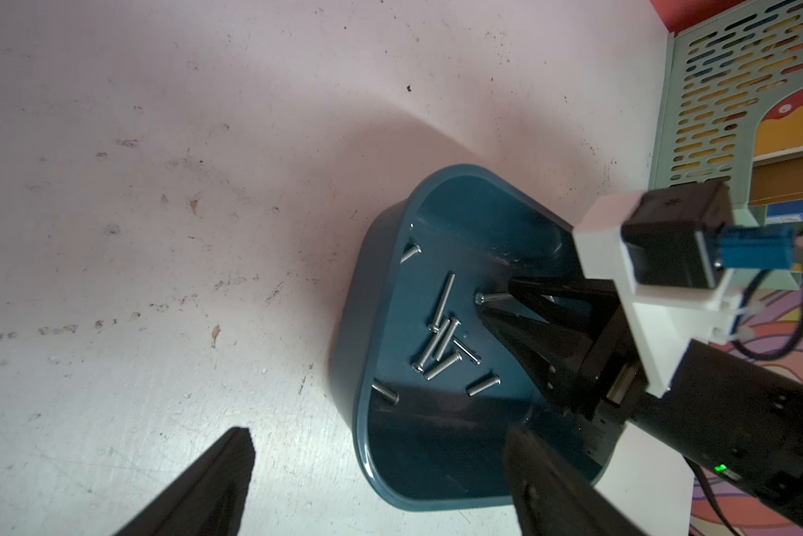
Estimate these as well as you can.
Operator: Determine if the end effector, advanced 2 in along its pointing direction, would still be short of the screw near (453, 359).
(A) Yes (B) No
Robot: A
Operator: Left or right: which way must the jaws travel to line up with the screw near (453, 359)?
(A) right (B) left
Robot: A
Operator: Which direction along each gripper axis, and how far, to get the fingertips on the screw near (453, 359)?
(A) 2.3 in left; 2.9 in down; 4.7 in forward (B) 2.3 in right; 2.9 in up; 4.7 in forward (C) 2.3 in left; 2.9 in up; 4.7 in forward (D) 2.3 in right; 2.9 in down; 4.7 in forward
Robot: D
